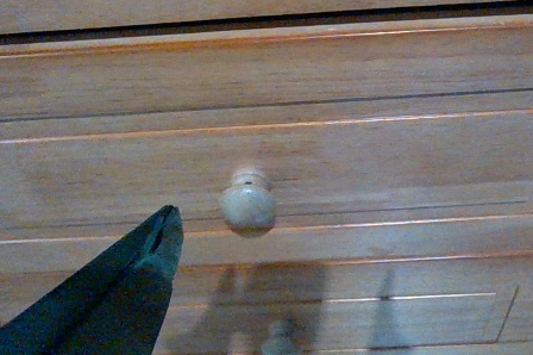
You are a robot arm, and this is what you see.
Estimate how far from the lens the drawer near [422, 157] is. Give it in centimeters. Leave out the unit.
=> 20.0
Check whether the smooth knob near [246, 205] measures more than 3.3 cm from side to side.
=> No.
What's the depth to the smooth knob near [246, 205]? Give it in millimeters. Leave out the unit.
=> 197
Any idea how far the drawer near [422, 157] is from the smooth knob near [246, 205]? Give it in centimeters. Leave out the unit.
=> 7.6
